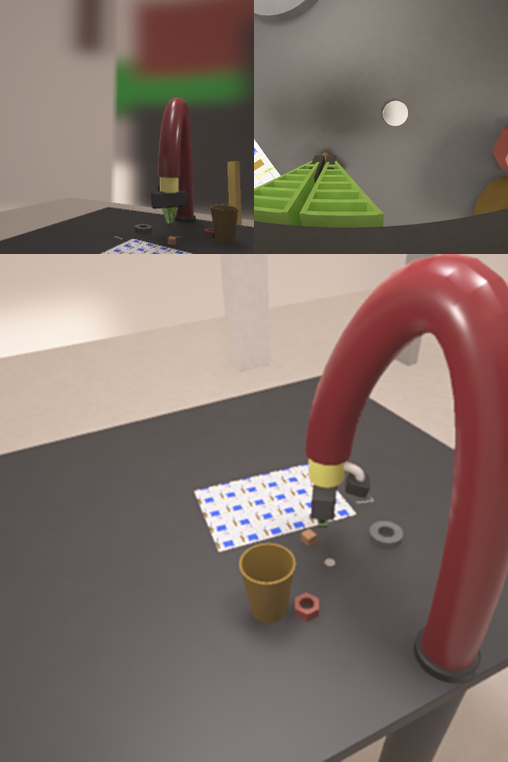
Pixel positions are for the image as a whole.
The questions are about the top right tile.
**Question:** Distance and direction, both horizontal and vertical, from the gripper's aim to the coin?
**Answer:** Right 4.4cm, then up 2.0cm.

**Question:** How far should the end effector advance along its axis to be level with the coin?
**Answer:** About 5.0cm.

